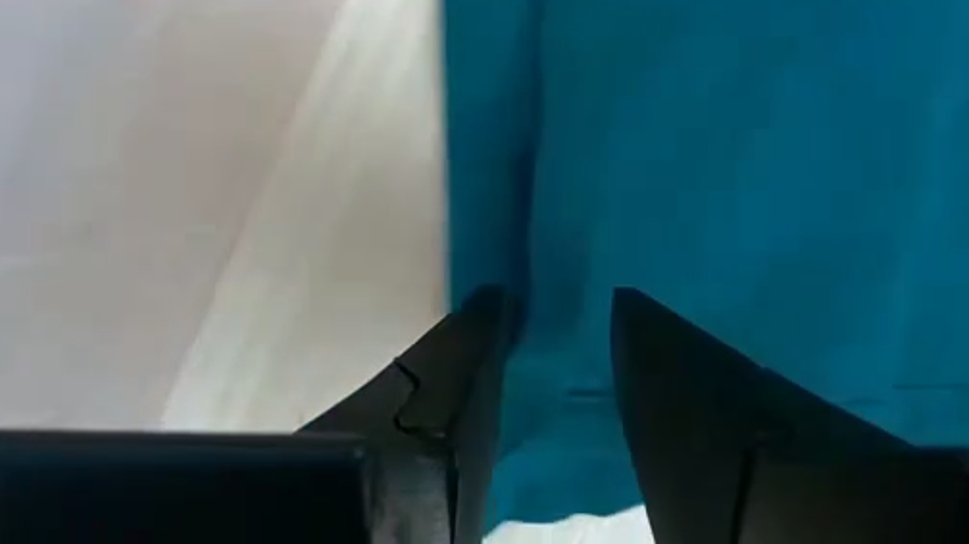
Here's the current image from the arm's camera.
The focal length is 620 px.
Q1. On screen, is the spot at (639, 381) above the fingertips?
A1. No.

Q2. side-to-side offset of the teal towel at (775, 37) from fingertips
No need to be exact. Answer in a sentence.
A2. The arm's lateral step to align the jaws with the teal towel at (775, 37) is 5 centimetres to the right.

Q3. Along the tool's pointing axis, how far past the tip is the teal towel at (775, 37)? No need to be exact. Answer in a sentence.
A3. Along the tool axis, the teal towel at (775, 37) sits beyond the tool tip by 3 centimetres.

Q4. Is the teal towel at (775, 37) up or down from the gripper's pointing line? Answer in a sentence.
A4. For pointing at the teal towel at (775, 37), the required vertical shift in the tool frame is up.

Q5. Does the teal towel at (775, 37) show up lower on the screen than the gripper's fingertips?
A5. No.

